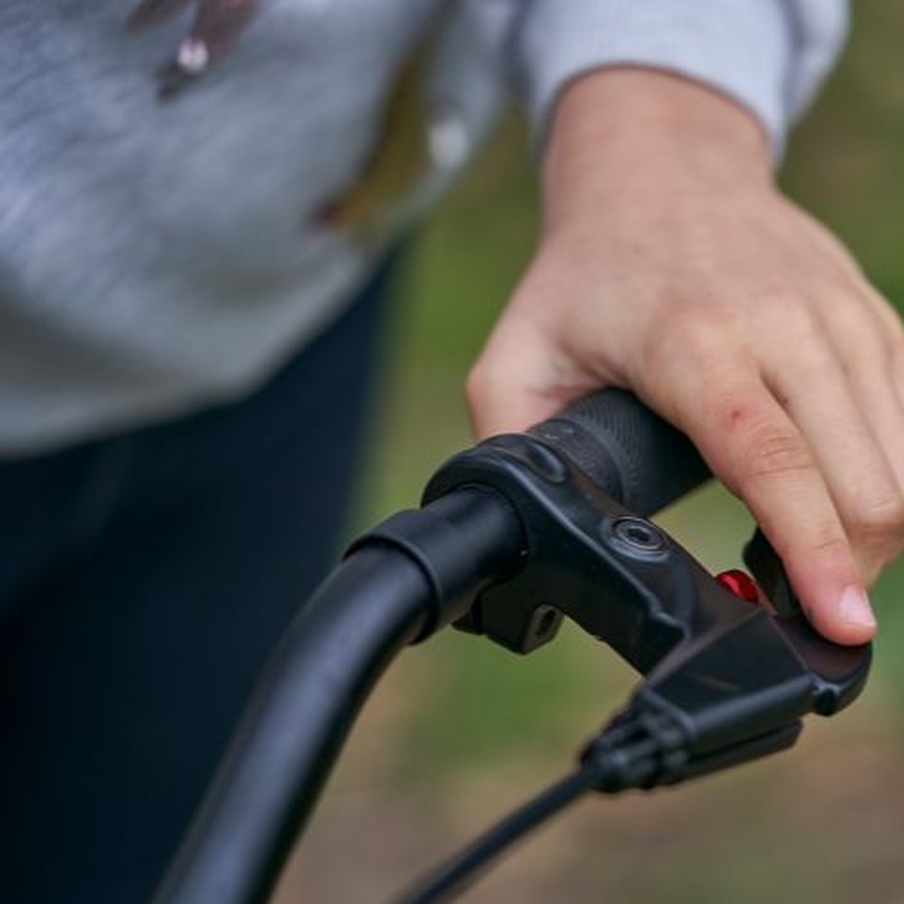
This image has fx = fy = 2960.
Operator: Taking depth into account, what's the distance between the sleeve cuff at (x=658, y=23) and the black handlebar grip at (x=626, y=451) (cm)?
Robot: About 14.1 cm
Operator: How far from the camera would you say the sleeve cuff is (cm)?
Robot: About 73.3 cm
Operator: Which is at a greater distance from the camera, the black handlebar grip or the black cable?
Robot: The black handlebar grip
